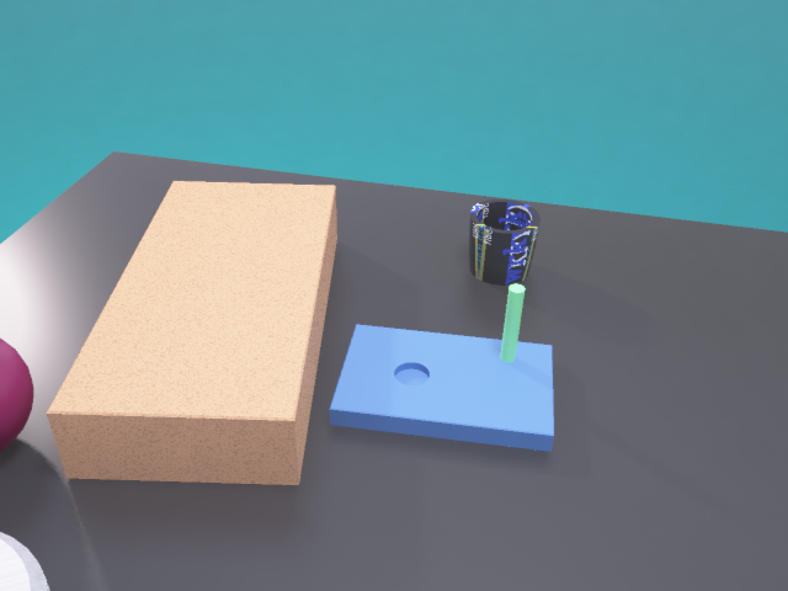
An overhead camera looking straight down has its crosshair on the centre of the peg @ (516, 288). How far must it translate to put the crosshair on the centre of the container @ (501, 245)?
Approximately 9.4 cm.

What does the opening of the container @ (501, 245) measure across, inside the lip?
Approximately 3.2 cm.

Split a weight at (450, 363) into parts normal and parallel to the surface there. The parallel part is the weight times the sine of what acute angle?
Approximately 0 deg.

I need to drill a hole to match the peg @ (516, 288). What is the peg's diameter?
Approximately 0.7 cm.

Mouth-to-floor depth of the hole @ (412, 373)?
Approximately 0.4 cm.

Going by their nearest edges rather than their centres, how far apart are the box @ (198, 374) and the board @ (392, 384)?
Approximately 0.9 cm.

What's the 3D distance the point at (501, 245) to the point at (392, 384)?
Approximately 11.3 cm.

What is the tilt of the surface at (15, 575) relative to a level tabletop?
Approximately 0 deg.

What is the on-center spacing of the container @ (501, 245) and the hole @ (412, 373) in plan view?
Approximately 11.9 cm.

